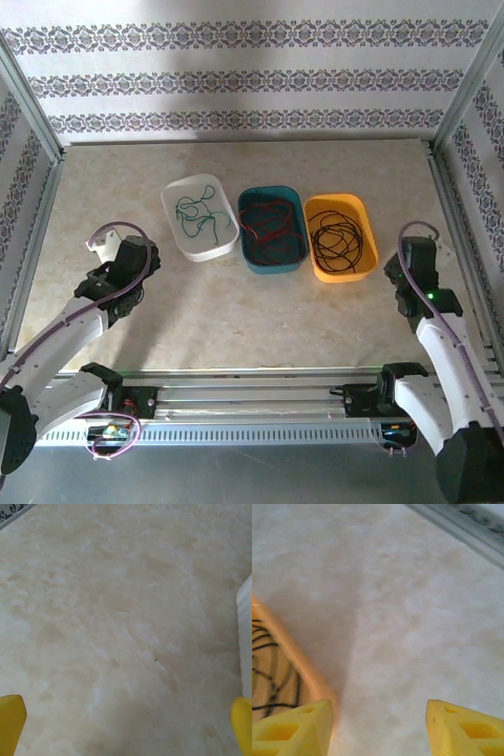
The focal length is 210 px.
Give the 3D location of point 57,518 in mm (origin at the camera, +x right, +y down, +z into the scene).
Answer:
(-107, -174, 320)

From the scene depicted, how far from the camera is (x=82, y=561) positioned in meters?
0.288

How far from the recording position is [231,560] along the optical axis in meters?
0.328

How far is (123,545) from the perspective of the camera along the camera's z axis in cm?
31.2

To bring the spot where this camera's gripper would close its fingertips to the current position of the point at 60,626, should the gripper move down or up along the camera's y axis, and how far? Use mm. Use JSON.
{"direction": "up", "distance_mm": 39}

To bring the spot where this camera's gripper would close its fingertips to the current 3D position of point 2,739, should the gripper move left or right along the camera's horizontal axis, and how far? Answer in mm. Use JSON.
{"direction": "left", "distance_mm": 49}

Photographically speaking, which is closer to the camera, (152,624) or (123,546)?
(152,624)

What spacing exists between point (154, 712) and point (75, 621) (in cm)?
13.5

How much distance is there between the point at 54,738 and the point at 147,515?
13.82 inches

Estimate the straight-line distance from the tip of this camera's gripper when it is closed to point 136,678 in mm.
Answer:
135

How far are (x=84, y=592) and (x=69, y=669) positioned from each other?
10.1cm

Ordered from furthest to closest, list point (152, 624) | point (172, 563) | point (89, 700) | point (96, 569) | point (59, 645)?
point (172, 563)
point (96, 569)
point (152, 624)
point (59, 645)
point (89, 700)

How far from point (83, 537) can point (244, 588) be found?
237 millimetres

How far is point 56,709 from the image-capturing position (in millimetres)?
203

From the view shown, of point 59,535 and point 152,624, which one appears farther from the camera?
point 59,535

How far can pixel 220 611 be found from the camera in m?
0.281

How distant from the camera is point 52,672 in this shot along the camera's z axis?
219 millimetres

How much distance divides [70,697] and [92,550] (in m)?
0.206

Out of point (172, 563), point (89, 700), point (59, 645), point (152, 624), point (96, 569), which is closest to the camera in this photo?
point (89, 700)

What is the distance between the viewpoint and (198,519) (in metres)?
0.363

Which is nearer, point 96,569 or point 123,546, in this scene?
point 96,569

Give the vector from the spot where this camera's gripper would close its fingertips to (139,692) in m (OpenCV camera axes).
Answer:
(0.014, 0.032, 0.128)

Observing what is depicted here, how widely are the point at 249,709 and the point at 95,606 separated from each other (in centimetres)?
20.8

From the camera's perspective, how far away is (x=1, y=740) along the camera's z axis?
0.255 ft

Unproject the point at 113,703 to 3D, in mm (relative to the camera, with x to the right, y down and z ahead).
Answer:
(-13, 76, 212)

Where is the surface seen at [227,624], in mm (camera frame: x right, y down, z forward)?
(134, -7, 273)

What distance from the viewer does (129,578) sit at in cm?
28.6
